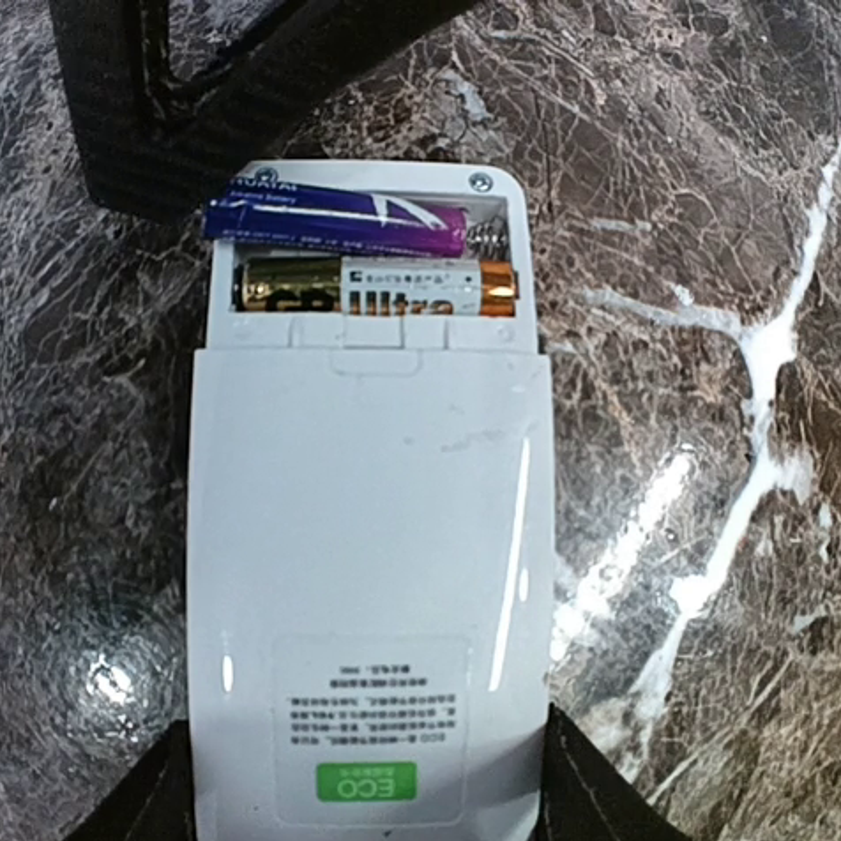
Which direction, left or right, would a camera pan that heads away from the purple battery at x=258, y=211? Right
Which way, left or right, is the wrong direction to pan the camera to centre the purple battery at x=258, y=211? Right
